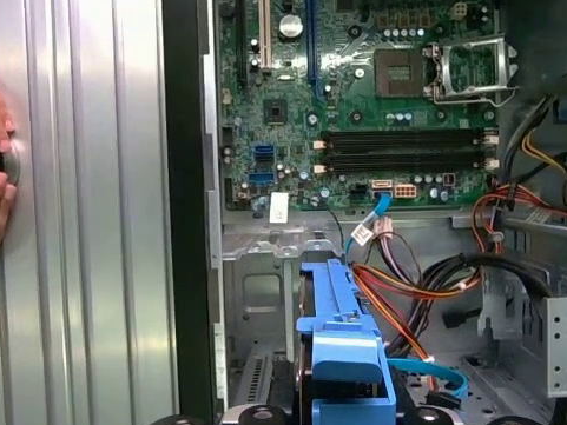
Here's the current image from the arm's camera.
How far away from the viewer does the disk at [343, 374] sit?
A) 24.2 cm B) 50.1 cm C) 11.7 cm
C
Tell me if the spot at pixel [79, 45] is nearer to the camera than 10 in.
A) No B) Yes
A
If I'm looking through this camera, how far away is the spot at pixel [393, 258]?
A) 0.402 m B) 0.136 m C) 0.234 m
A
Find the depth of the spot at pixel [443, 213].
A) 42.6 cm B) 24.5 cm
A
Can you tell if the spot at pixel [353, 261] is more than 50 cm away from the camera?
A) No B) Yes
A
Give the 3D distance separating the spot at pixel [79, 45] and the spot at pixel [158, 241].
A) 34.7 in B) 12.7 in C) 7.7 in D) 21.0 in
C
